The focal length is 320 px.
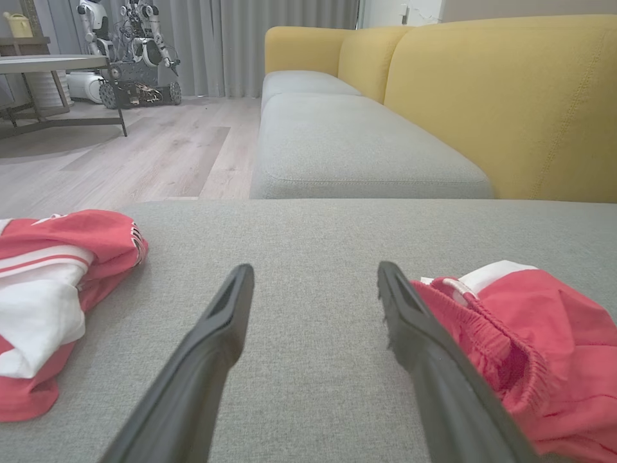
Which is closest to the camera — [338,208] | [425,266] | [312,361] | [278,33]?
[312,361]

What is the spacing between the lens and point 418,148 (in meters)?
0.79

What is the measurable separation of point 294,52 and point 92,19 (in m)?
1.83

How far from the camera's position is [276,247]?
0.36 metres

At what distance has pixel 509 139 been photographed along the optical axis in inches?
28.94

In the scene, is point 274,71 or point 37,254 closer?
point 37,254

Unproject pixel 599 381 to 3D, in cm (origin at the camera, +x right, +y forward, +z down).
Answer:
(17.5, 17.4, 9.0)

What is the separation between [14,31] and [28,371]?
3.20 metres

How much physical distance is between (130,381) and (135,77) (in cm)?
337.0

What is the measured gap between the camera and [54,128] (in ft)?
7.05

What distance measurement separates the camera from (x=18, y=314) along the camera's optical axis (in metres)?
0.20

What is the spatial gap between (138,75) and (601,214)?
3426mm

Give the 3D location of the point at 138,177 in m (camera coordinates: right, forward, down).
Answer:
(-0.794, 1.478, -0.250)

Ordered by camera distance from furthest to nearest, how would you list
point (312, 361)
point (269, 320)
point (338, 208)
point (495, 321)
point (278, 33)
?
point (278, 33)
point (338, 208)
point (269, 320)
point (312, 361)
point (495, 321)

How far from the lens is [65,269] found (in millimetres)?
241

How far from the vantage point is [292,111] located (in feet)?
3.68

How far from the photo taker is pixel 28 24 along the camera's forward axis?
228.3 centimetres

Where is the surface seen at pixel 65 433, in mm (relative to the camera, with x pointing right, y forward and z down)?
(-155, 189, 129)

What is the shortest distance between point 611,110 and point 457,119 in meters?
0.40

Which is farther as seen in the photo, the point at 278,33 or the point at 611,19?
the point at 278,33

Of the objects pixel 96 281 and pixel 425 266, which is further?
pixel 425 266

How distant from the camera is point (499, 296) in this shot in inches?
9.41

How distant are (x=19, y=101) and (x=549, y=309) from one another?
9.976 ft
